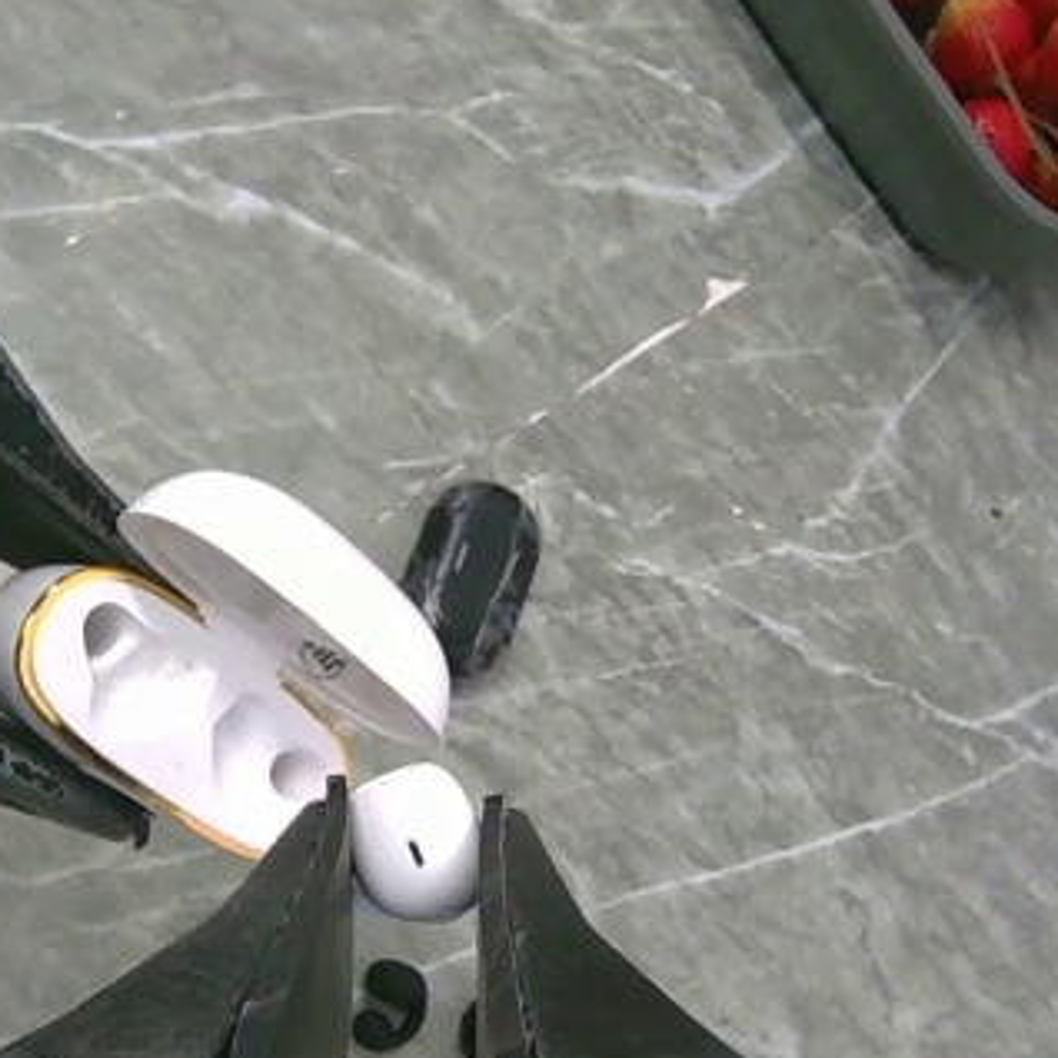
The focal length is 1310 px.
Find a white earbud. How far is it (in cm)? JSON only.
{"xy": [410, 816], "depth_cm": 14.3}
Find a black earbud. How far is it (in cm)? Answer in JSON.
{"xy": [394, 989], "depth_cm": 38.5}
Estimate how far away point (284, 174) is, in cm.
44.3
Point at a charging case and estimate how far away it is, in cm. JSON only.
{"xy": [204, 680], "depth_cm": 16.9}
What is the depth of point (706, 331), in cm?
50.1
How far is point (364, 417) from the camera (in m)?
0.434
